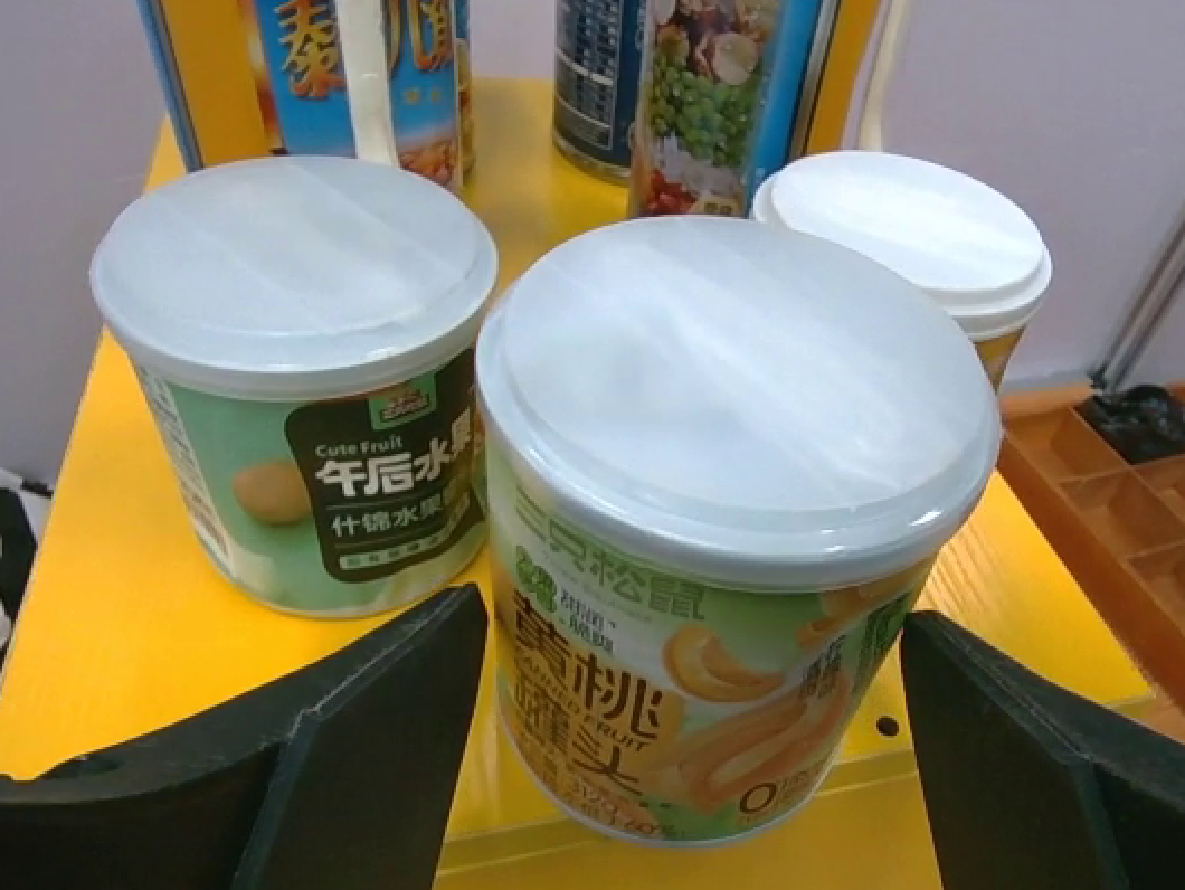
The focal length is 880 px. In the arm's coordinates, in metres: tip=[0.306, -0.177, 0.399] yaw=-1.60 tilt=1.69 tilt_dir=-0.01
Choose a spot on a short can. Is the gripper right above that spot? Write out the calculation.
Short can: pixel (743, 430)
Where the gripper would land: (691, 619)
Gap right in the picture ~ 0.000 m
Gap up in the picture ~ -0.008 m (measured parallel to the ground, though from here the point appears above the landing spot)
Picture right, in the arm's axes = (cos(yaw), sin(yaw)) = (cos(-1.60), sin(-1.60)) = (-0.029, -1.000)
Picture up, in the arm's axes = (-sin(yaw), cos(yaw)) = (1.000, -0.029)
Move = gap right * picture right + gap up * picture up = 0.000 * (-0.029, -1.000) + (-0.008) * (1.000, -0.029) = (-0.008, 0.000) m
New position = tip + move = (0.306, -0.177) + (-0.008, 0.000) = (0.298, -0.177) m
Distance to move = sqrt((-0.008)**2 + 0.000**2) = 0.008 m
Lined up (within 0.02 m)? 0.008 < 0.02, so yes
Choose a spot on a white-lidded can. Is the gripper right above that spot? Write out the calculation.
White-lidded can: pixel (942, 229)
Where the gripper would land: (691, 619)
Gap right in the picture ~ 0.046 m
Gap up in the picture ~ 0.080 m
Picture right, in the arm's axes = (cos(yaw), sin(yaw)) = (cos(-1.60), sin(-1.60)) = (-0.029, -1.000)
Picture up, in the arm's axes = (-sin(yaw), cos(yaw)) = (1.000, -0.029)
Move = gap right * picture right + gap up * picture up = 0.046 * (-0.029, -1.000) + 0.080 * (1.000, -0.029) = (0.079, -0.048) m
New position = tip + move = (0.306, -0.177) + (0.079, -0.048) = (0.385, -0.225) m
Distance to move = sqrt(0.079**2 + (-0.048)**2) = 0.092 m
Lined up (within 0.02 m)? 0.092 >= 0.02, so no
